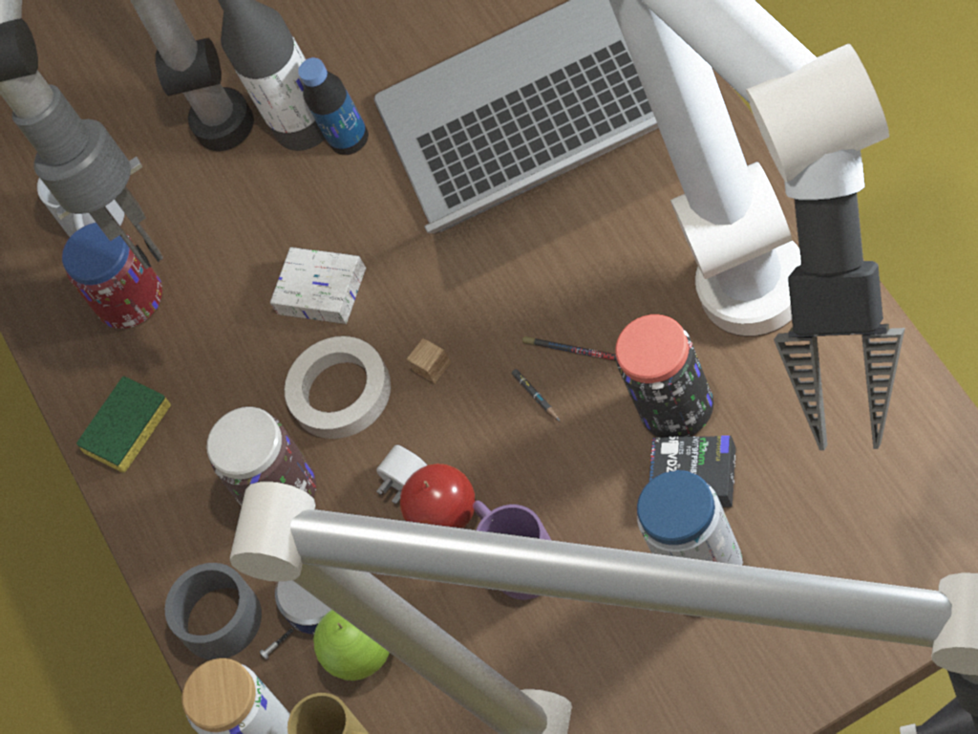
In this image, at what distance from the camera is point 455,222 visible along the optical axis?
9.748 feet

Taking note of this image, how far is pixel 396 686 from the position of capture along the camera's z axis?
2780 mm

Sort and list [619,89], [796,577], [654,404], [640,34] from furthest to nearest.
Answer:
[619,89]
[654,404]
[640,34]
[796,577]

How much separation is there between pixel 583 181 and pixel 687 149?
38.5 cm

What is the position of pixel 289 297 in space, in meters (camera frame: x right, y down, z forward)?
(-0.225, -0.078, 3.017)

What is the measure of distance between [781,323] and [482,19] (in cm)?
58.0

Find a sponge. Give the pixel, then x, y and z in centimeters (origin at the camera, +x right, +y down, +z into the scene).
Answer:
[123,423], at (-41.1, 6.4, 299.8)

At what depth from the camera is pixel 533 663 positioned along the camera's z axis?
275.1 cm

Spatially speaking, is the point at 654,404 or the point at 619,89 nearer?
the point at 654,404

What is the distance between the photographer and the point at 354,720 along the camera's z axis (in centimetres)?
269.3

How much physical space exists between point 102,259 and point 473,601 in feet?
1.942

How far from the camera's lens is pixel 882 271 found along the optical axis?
3645mm

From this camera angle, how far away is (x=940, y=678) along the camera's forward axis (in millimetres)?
3345

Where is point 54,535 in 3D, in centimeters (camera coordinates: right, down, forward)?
(-61.8, 24.0, 379.1)

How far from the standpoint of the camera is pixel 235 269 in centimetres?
309.0

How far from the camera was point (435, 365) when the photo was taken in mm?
2927

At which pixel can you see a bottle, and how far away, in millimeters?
(332, 108), 3048 millimeters

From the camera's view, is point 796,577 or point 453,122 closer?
point 796,577

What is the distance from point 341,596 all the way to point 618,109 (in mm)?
985
